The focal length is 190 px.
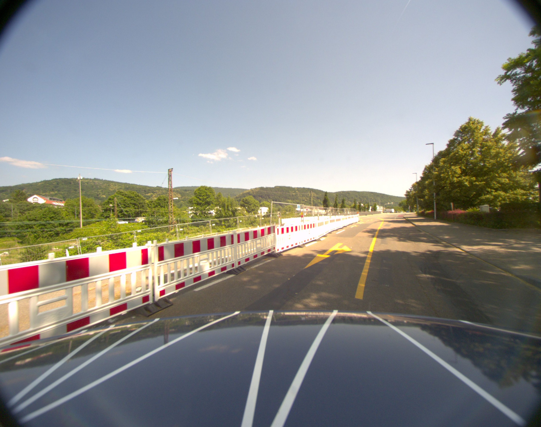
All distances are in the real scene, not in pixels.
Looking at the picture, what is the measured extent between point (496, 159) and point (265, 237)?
28695 mm

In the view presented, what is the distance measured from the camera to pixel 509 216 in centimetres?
1152

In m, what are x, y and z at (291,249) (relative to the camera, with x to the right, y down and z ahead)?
(0.84, 1.42, 7.89)

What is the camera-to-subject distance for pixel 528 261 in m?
5.69

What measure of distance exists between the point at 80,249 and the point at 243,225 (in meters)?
17.9

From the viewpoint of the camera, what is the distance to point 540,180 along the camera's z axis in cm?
996

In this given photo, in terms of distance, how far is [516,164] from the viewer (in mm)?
10612

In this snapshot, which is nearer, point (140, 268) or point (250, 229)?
point (140, 268)

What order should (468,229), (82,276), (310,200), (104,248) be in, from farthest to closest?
(310,200), (104,248), (468,229), (82,276)

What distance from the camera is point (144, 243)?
21.0m

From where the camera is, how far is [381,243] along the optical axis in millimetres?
10017

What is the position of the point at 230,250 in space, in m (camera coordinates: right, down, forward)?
(-1.04, 0.87, 4.81)

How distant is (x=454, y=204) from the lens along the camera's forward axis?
21774 mm

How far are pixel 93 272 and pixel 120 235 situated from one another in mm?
21800

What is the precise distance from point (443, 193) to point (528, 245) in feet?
57.7

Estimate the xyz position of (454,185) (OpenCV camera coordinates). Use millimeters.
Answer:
(20977, -3412, 21771)

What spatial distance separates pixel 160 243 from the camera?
2160cm

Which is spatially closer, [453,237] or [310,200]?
[453,237]

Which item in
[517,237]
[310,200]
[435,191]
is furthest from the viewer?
[310,200]

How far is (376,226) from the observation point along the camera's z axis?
19.4m

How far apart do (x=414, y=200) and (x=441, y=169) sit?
43.6 meters

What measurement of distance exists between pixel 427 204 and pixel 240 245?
40155 millimetres
